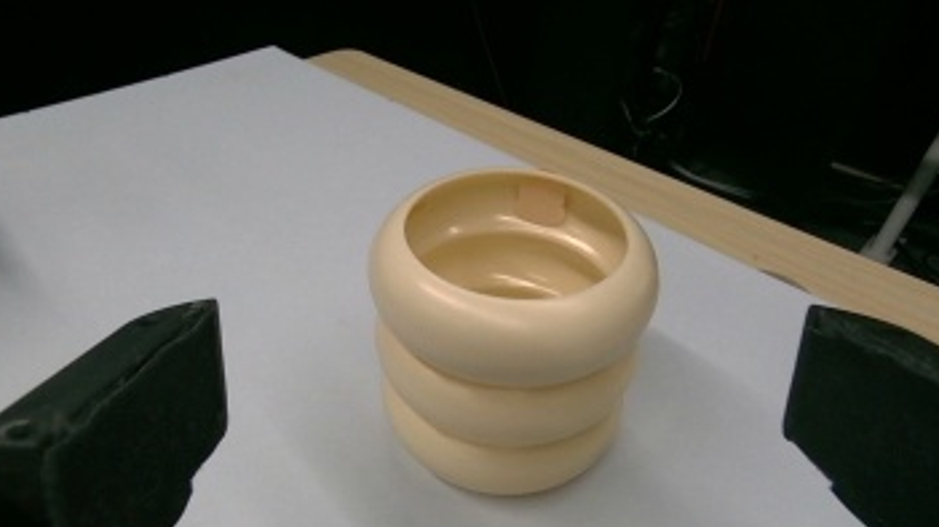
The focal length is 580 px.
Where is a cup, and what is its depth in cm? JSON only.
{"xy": [512, 330], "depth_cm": 17.8}
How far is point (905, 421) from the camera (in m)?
0.072
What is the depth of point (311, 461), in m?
0.244
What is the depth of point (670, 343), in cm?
29.6
